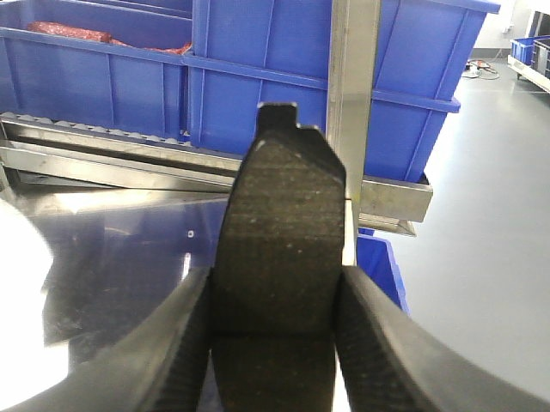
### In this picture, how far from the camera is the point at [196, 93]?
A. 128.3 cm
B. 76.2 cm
B.

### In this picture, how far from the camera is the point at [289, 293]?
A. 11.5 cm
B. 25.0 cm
A.

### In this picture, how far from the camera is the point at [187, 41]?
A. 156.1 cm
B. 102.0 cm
B.

